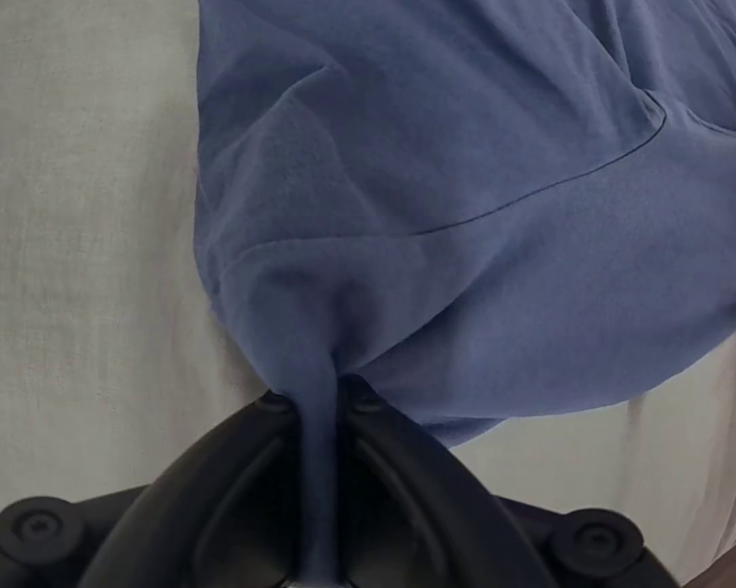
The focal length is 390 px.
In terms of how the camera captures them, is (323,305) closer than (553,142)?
Yes

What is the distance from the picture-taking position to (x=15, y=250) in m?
0.109

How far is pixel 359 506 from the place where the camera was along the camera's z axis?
0.277 feet

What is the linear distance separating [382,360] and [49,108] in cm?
17.0

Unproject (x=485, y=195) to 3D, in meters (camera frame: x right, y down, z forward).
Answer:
(0.041, -0.032, 0.126)

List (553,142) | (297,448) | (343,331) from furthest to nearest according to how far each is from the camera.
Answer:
(553,142) > (343,331) > (297,448)

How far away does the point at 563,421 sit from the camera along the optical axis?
0.141 meters

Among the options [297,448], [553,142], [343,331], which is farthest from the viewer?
[553,142]

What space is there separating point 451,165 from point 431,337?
57mm

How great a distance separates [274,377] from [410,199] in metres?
0.068

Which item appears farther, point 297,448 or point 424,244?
point 424,244

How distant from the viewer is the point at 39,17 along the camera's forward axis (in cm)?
10.9

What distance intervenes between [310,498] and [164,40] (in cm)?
17.7

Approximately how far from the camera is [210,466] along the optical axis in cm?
6.8

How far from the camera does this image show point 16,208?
0.359 feet

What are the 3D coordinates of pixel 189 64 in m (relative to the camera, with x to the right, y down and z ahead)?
(-0.071, -0.090, 0.123)

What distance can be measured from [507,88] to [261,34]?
0.315ft

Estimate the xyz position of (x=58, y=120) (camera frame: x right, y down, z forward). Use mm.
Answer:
(-129, -67, 113)

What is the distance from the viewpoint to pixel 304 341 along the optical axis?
0.105 meters

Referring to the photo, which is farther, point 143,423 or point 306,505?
point 143,423

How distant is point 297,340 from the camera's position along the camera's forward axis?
0.104 m

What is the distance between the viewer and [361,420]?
87mm

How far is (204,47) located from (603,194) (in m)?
0.176
